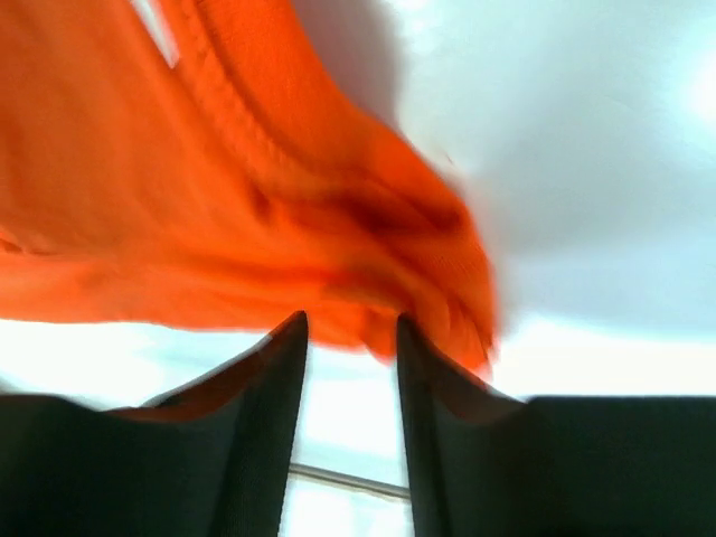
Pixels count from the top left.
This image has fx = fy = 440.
- If I'm looking through this camera, how far away is point (401, 310)?
- 6.1 inches.
- the camera and point (210, 179) less than 2 inches apart?
- No.
- distance from camera to point (139, 103)?
- 5.5 inches.
- please estimate depth for point (60, 483)
- 1.4 inches.
- Point (121, 282) nearer to the lens than point (675, 18)?
- No.
